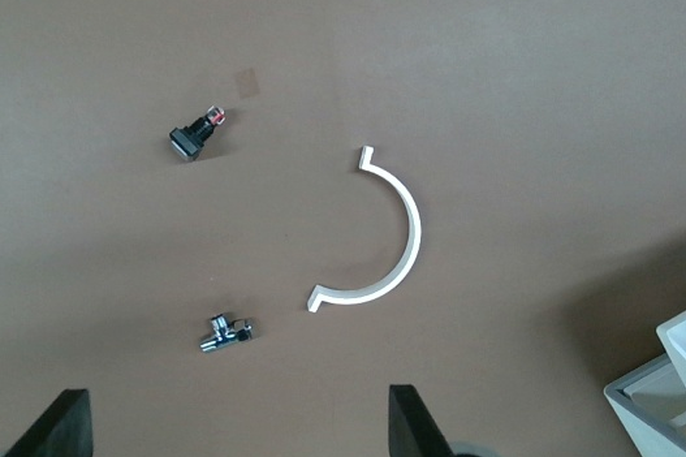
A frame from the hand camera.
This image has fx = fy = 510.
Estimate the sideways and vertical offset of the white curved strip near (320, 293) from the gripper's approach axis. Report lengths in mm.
right 61 mm, down 69 mm
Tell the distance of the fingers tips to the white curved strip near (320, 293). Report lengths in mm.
roughly 407 mm
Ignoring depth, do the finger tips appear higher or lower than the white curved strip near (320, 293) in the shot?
lower
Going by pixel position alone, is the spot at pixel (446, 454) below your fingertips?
yes
